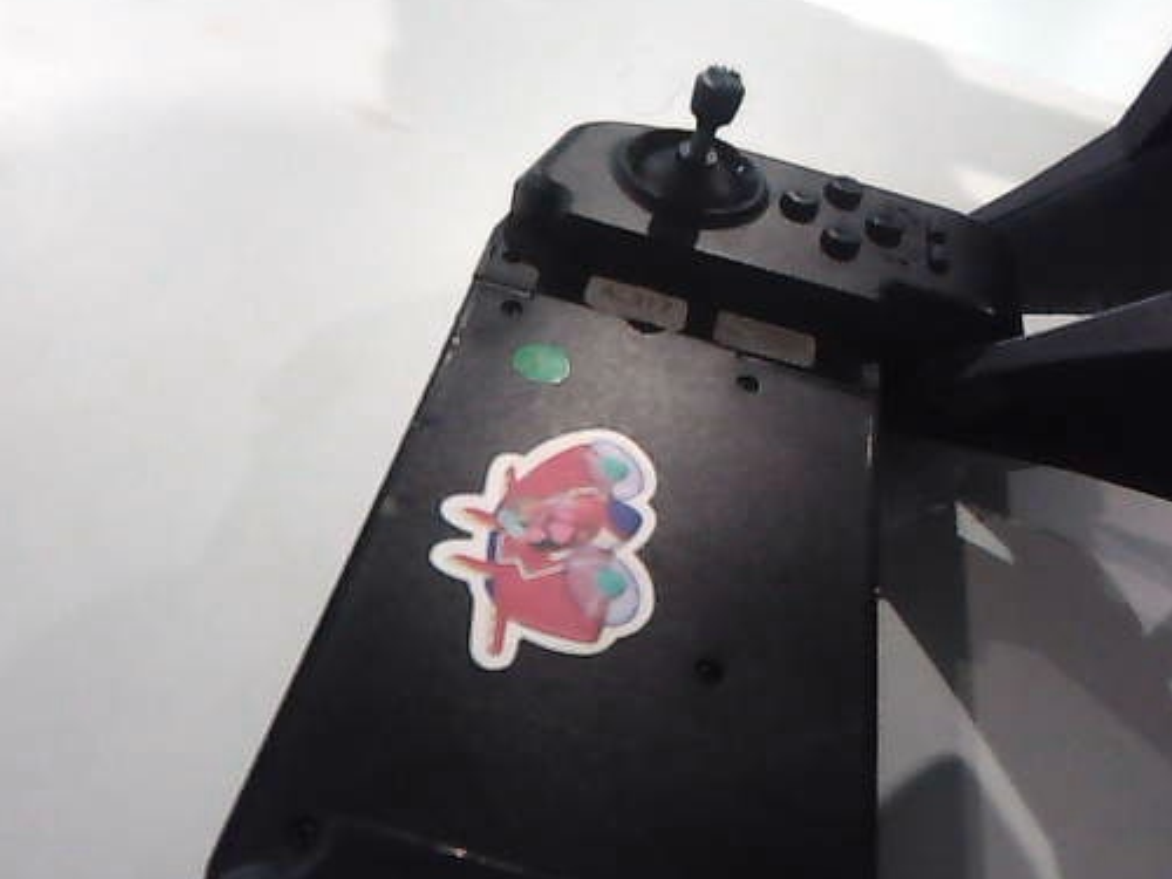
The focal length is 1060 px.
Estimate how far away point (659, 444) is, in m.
0.179
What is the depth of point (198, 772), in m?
0.157
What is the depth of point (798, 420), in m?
0.190
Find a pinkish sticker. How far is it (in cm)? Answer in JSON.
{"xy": [559, 526], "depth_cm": 16.3}
